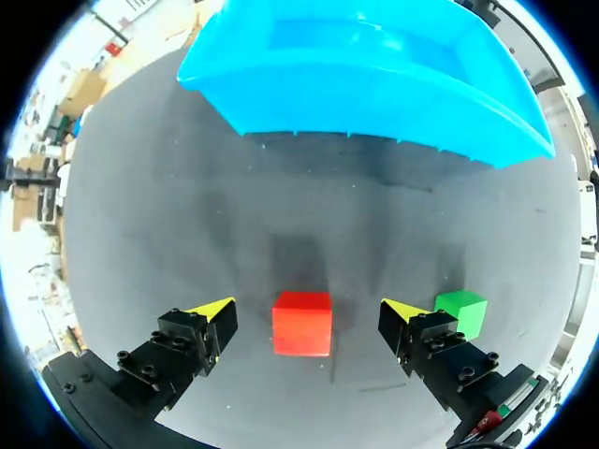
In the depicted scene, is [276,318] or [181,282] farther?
[181,282]

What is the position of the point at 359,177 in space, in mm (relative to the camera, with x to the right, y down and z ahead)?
(32, -32, 116)

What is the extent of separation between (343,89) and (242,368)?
7.37 inches

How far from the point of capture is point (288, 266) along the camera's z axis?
11.8cm

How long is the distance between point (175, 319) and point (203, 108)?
0.481 feet

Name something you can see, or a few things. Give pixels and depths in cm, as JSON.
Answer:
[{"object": "green cube", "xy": [463, 313], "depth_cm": 8.7}, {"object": "blue plastic box", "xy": [374, 70], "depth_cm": 5.1}, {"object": "red cube", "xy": [301, 323], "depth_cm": 9.0}]

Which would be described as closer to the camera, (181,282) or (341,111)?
(341,111)

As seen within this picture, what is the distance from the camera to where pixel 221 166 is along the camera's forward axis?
0.386 ft

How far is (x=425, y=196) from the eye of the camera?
4.51 inches

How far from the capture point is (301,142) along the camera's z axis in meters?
0.116

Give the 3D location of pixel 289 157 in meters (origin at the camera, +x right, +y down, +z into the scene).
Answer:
(-0.011, -0.044, 0.117)

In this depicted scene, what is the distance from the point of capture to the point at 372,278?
0.381ft

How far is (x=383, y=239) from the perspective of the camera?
116mm

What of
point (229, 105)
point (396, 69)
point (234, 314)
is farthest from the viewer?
point (234, 314)

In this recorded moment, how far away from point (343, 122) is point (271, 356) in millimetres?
161

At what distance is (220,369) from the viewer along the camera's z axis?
120 mm

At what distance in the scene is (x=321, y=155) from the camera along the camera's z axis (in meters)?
0.116

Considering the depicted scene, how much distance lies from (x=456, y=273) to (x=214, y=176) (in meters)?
0.186
